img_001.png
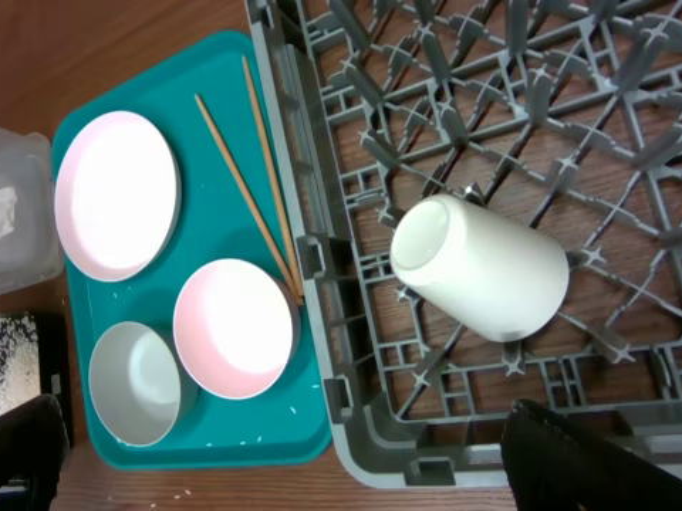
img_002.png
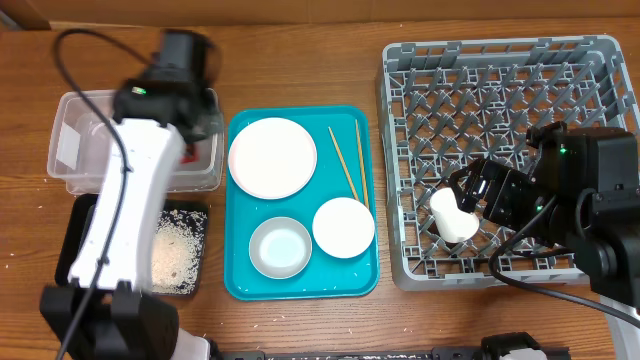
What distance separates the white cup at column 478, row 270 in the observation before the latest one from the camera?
25.0 centimetres
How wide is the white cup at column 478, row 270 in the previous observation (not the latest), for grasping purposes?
6.6 centimetres
